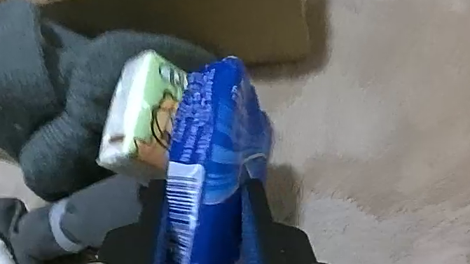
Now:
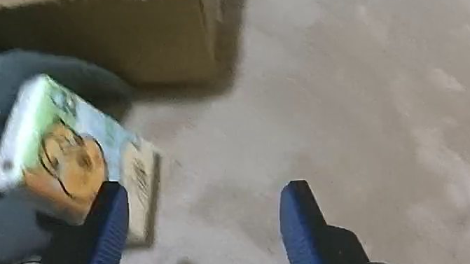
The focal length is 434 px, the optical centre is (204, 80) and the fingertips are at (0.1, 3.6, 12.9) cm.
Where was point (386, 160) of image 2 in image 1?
out of view
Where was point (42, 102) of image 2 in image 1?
[149, 76]
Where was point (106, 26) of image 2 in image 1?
[201, 7]
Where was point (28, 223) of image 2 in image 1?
[131, 201]
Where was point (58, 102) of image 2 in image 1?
[165, 76]
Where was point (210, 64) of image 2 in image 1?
[304, 40]
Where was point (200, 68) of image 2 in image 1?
[294, 45]
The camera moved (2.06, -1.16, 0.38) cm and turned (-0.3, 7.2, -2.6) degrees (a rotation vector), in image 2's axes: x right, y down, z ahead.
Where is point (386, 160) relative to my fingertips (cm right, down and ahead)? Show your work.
In image 1: out of view, so can't triangulate
Estimated depth ≈ 17.4 cm
Right of the camera ≈ 7.9 cm
Down from the camera ≈ 3.5 cm
From the fingertips = (right, down, depth) − fingertips = (7.9, 3.5, 17.4) − (0.1, 3.6, 12.9) = (7.8, -0.1, 4.5) cm
Is that point where the fingertips would close? no
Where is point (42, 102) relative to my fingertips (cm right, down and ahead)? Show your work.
In image 1: (149, 76)
Lens distortion: too large to triangulate
Estimated depth ≈ 15.0 cm
Right of the camera ≈ -5.9 cm
Down from the camera ≈ 0.8 cm
From the fingertips = (right, down, depth) − fingertips = (-5.9, 0.8, 15.0) − (0.1, 3.6, 12.9) = (-6.0, -2.8, 2.1) cm
Is that point where the fingertips would close? no
